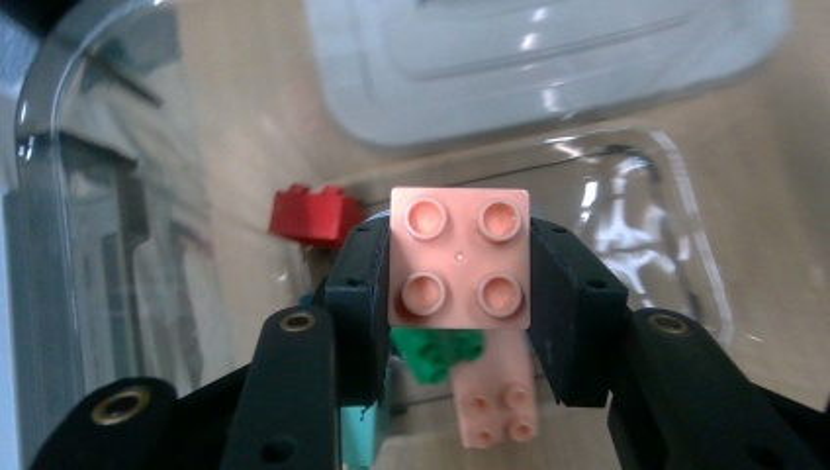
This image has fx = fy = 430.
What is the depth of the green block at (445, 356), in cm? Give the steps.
True span ≈ 3.0 cm
Endpoints: (399, 355), (477, 358)
Span in the image = √((477 − 399)² + (358 − 355)²) = 78 px
Distance = focal length × true span ÷ span in the image = 430 × 3.0 ÷ 78 = 16.5 cm
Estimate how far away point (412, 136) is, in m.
0.21
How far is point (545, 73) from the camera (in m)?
0.22
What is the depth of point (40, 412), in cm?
9.6
